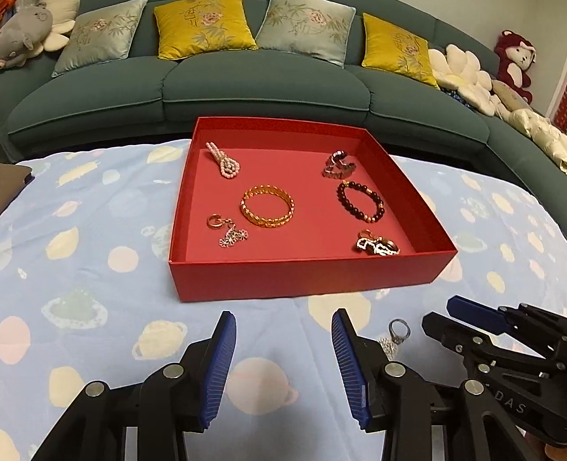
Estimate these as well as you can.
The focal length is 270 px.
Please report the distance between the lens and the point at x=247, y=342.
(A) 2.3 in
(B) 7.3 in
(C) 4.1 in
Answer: B
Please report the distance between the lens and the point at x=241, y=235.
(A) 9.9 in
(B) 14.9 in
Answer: A
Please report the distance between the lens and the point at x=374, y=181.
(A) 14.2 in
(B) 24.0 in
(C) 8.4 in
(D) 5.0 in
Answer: A
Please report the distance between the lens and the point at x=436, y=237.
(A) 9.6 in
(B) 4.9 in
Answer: A
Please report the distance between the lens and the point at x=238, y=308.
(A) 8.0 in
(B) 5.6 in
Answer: A
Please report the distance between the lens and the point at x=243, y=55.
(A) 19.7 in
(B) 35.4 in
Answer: B
